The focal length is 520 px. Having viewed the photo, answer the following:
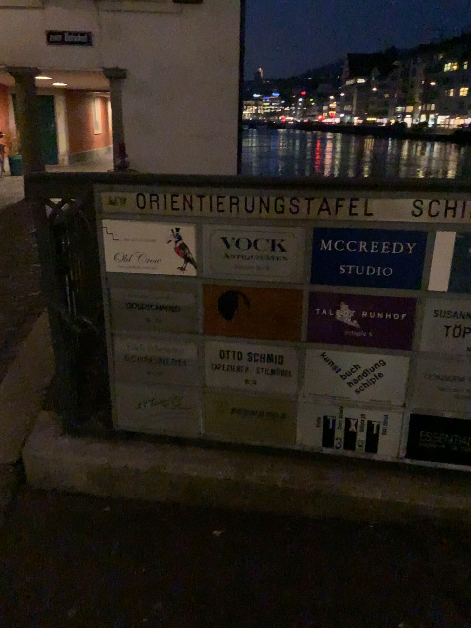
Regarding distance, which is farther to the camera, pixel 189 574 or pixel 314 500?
pixel 314 500

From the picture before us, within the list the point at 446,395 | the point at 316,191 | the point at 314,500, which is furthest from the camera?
the point at 314,500

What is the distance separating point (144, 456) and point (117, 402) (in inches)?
8.8

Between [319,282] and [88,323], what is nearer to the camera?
[319,282]

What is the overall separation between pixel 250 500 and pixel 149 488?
38 centimetres

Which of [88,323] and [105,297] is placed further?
[88,323]

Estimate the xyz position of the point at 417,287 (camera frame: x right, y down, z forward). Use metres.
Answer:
(0.56, -0.06, 1.59)

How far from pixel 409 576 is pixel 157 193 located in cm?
141

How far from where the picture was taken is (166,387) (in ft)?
6.22

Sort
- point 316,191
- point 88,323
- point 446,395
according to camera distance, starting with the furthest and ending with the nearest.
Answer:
point 88,323
point 446,395
point 316,191

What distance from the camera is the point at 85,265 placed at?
1.87m

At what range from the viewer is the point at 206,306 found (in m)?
1.75

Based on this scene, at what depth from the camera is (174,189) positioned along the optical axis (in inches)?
64.8

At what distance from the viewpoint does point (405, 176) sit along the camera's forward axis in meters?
1.53

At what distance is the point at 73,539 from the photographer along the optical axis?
176cm

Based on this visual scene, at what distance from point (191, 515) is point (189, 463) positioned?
0.18 meters

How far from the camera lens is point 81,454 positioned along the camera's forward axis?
6.47 ft

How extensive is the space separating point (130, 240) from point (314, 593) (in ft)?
4.03

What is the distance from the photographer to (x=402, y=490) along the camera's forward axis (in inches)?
69.5

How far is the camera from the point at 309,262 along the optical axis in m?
1.63

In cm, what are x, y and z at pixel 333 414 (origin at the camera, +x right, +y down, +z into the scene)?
(34, 37, 179)

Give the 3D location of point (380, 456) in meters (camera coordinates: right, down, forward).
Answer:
(0.51, 0.52, 1.80)

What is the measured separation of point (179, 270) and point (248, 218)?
0.29 m
